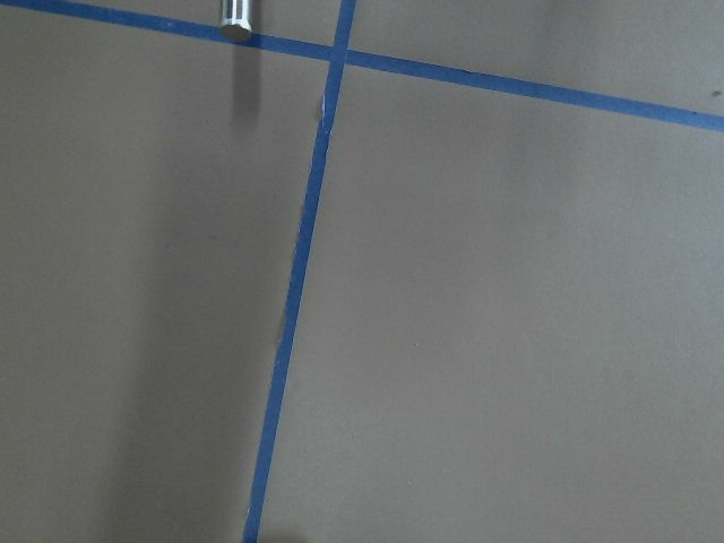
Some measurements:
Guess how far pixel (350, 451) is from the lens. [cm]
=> Approx. 36.6 cm.
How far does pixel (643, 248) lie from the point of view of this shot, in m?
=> Approx. 0.364 m.
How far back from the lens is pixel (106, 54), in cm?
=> Approx. 36.1 cm.
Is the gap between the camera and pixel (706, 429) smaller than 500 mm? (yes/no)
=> Yes.
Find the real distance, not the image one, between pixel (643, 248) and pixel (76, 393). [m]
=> Approx. 0.408 m.
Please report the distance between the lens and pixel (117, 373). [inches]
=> Approx. 14.3 in.
